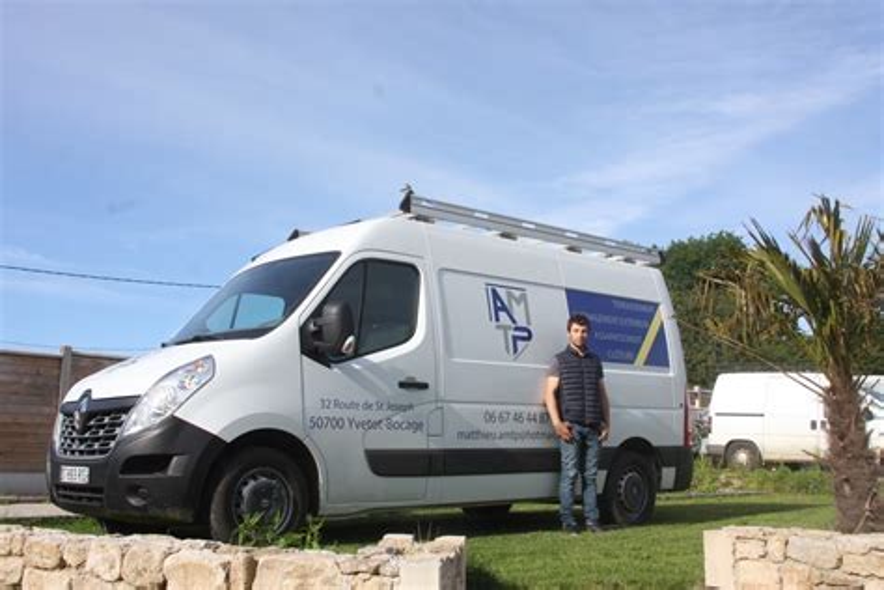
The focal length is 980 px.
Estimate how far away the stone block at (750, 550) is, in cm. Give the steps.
Edges: (734, 549), (765, 549)
True size: about 18.9 cm
Apparent size = 765 - 734 = 31 px
Distance from the camera = focal length * true size / apparent size = 980 * 18.9 / 31 = 597.5 cm
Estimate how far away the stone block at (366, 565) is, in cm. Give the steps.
Edges: (337, 563), (389, 564)
True size: about 23.9 cm
Apparent size = sqrt((389 - 337)^2 + (564 - 563)^2) = 52 px
Distance from the camera = focal length * true size / apparent size = 980 * 23.9 / 52 = 450.4 cm
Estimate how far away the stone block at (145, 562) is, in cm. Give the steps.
Edges: (125, 549), (175, 549)
True size: about 26.1 cm
Apparent size = 175 - 125 = 50 px
Distance from the camera = focal length * true size / apparent size = 980 * 26.1 / 50 = 511.6 cm
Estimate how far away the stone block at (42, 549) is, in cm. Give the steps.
Edges: (24, 551), (62, 551)
True size: about 22.0 cm
Apparent size = 62 - 24 = 38 px
Distance from the camera = focal length * true size / apparent size = 980 * 22.0 / 38 = 567.4 cm
